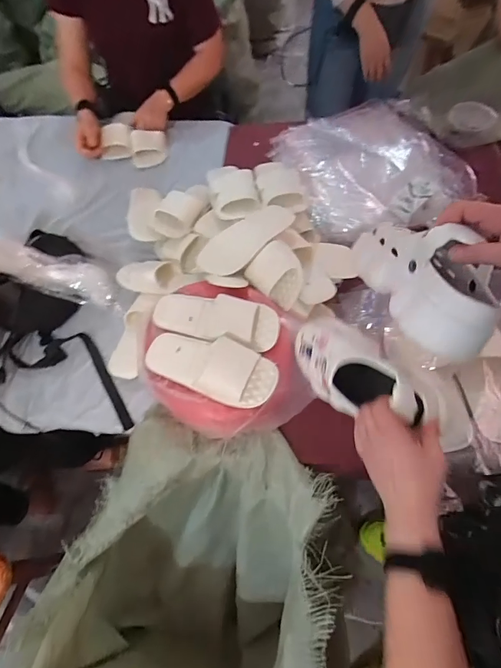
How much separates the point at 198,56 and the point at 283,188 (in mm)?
749

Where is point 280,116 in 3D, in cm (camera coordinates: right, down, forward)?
(19.4, -139.2, 249.5)

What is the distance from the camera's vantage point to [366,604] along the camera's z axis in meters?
1.219

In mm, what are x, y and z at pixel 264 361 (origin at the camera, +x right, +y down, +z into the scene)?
(24, 49, 685)

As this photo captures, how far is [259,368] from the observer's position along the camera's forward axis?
26.71 inches

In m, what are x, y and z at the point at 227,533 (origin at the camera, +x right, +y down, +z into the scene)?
(-0.050, 0.438, 0.853)

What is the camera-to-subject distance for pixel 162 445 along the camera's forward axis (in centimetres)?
75.7

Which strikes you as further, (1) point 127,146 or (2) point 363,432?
(1) point 127,146

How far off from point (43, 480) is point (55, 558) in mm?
415

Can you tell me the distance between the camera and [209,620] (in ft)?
3.391

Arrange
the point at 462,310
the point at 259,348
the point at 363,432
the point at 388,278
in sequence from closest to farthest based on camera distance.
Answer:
1. the point at 462,310
2. the point at 363,432
3. the point at 388,278
4. the point at 259,348

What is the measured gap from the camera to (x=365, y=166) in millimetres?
1033

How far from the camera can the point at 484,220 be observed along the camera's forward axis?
40.9 centimetres

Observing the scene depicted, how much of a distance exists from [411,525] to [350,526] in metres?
0.976

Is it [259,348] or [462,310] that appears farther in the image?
[259,348]

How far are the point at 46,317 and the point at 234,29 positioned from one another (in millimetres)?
2265

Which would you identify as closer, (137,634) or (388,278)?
(388,278)

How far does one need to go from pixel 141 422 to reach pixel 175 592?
21.69 inches

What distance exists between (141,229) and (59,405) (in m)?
0.438

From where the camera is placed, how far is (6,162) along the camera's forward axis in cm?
123.1

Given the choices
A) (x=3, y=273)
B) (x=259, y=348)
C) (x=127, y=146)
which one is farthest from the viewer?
(x=127, y=146)

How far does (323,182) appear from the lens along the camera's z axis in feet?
3.254

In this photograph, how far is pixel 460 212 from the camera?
16.47 inches
